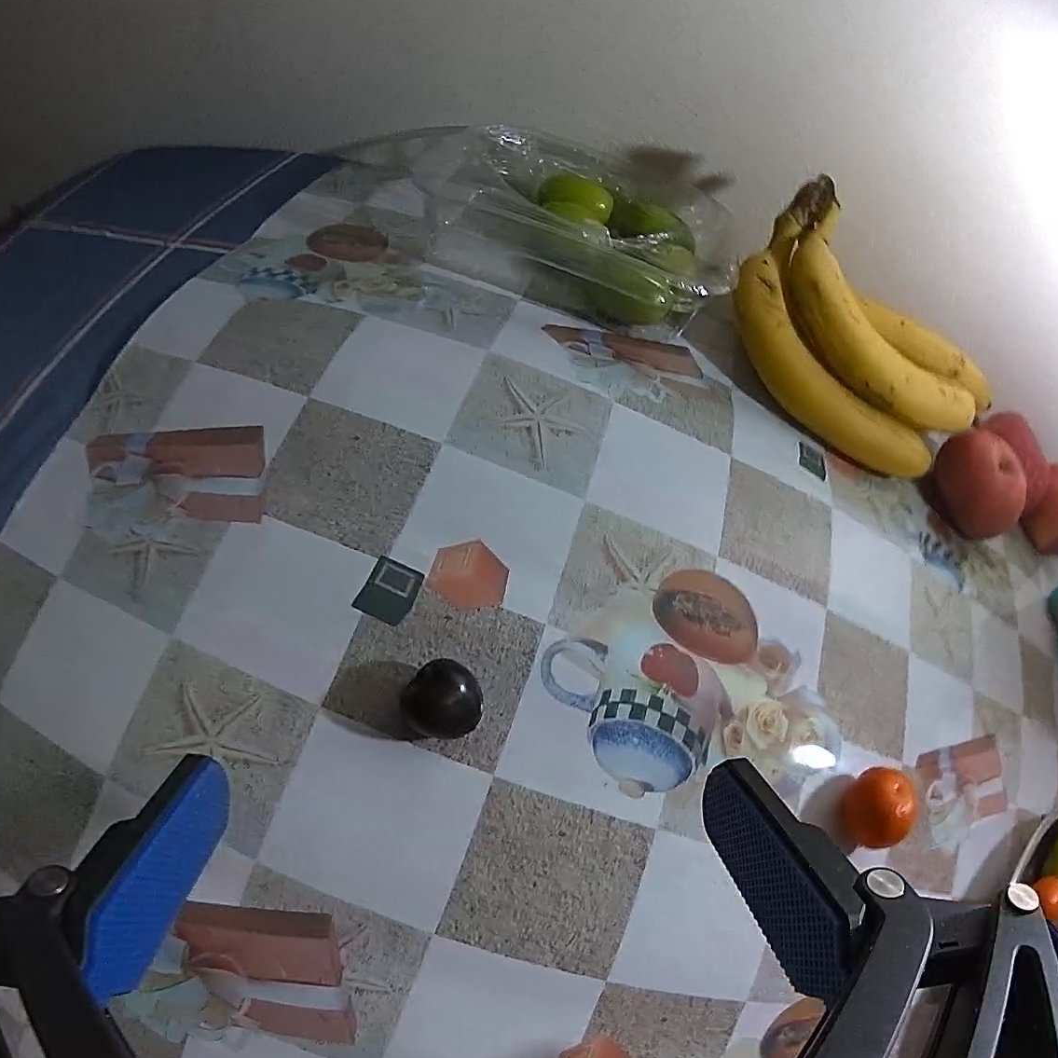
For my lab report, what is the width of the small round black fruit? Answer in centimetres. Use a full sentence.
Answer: The breadth of the small round black fruit is about 3 cm.
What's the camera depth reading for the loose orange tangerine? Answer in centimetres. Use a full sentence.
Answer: The camera sees the loose orange tangerine at a depth of 18 cm.
